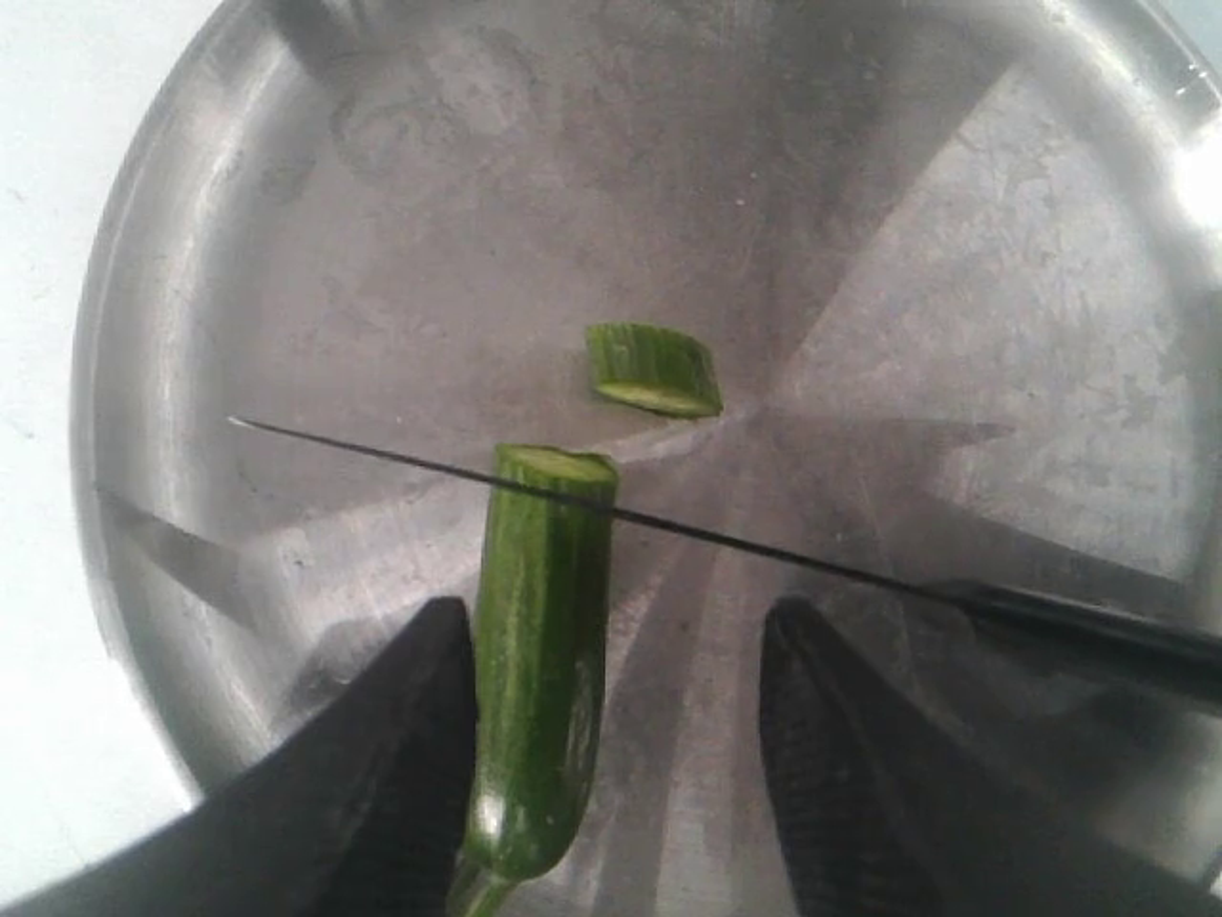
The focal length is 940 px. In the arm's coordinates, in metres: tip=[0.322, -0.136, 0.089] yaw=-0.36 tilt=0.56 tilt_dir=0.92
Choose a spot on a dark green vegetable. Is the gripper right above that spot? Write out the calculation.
Dark green vegetable: at (539, 669)
Going straight down, the gripper lands at: (564, 640)
Gap right in the picture ≈ -0.005 m
Gap up in the picture ≈ -0.005 m
Picture right, in the arm's axes = (cos(yaw), sin(yaw)) = (cos(-0.36), sin(-0.36)) = (0.936, -0.352)
Picture up, in the arm's axes = (-sin(yaw), cos(yaw)) = (0.352, 0.936)
Move = gap right × picture right + gap up × picture up = -0.005 × (0.936, -0.352) + (-0.005) × (0.352, 0.936) = (-0.006, -0.003) m
New position = tip + move = (0.322, -0.136) + (-0.006, -0.003) = (0.316, -0.139) m
Length of the move = √((-0.006)² + (-0.003)²) = 0.007 m
Lined up (within 0.02 m)? 0.007 < 0.02, so yes
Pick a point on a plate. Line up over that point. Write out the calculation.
Plate: at (993, 287)
Going straight down, the gripper lands at: (564, 640)
Gap right in the picture ≈ 0.100 m
Gap up in the picture ≈ 0.078 m
Picture right, in the arm's axes = (cos(yaw), sin(yaw)) = (cos(-0.36), sin(-0.36)) = (0.936, -0.352)
Picture up, in the arm's axes = (-sin(yaw), cos(yaw)) = (0.352, 0.936)
Move = gap right × picture right + gap up × picture up = 0.100 × (0.936, -0.352) + 0.078 × (0.352, 0.936) = (0.121, 0.038) m
New position = tip + move = (0.322, -0.136) + (0.121, 0.038) = (0.443, -0.098) m
Length of the move = √(0.121² + 0.038²) = 0.127 m
Lined up already (within 0.02 m)? 0.127 ≥ 0.02, so no
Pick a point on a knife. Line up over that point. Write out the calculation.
Knife: at (764, 551)
Going straight down, the gripper lands at: (564, 640)
Gap right in the picture ≈ 0.045 m
Gap up in the picture ≈ 0.018 m
Picture right, in the arm's axes = (cos(yaw), sin(yaw)) = (cos(-0.36), sin(-0.36)) = (0.936, -0.352)
Picture up, in the arm's axes = (-sin(yaw), cos(yaw)) = (0.352, 0.936)
Move = gap right × picture right + gap up × picture up = 0.045 × (0.936, -0.352) + 0.018 × (0.352, 0.936) = (0.048, 0.001) m
New position = tip + move = (0.322, -0.136) + (0.048, 0.001) = (0.370, -0.135) m
Length of the move = √(0.048² + 0.001²) = 0.048 m
Lined up already (within 0.02 m)? 0.048 ≥ 0.02, so no
